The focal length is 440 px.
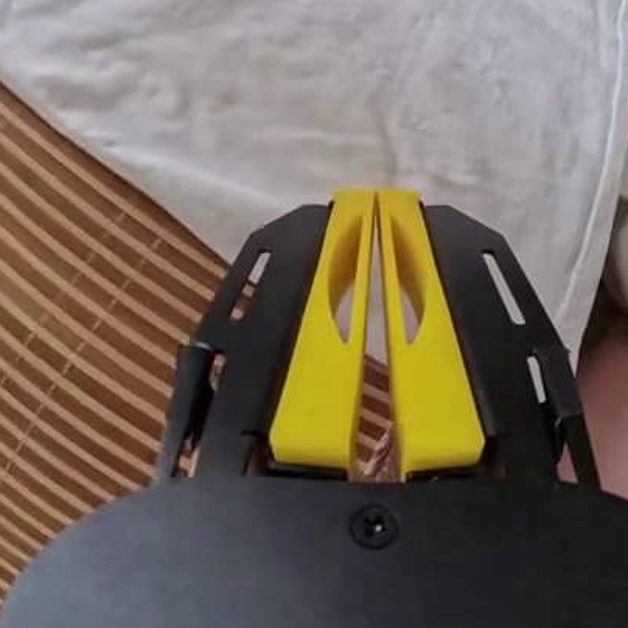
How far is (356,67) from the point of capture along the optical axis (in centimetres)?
32.9

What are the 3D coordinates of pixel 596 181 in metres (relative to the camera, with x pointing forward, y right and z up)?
(0.370, 0.285, 0.122)

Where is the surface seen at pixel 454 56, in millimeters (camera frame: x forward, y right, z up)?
(355, 133, 243)

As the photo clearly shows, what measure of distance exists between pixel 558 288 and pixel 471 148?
0.479ft

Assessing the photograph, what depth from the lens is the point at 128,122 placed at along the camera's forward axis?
0.922 ft

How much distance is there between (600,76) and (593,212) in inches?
7.61

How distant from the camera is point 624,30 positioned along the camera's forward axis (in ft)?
1.30

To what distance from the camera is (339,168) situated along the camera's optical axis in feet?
1.05

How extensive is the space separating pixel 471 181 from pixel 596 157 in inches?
6.68

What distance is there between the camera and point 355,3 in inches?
13.14

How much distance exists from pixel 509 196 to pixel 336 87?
7.05 inches

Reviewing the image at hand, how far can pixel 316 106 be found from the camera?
1.045 feet

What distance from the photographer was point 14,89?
26.2cm

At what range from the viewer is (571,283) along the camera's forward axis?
1.130ft

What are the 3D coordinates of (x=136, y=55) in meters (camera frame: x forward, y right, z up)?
(0.286, -0.145, 0.189)

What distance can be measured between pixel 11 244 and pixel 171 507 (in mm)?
289

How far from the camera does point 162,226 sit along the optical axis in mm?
292

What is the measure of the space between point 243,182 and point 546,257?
0.26 metres
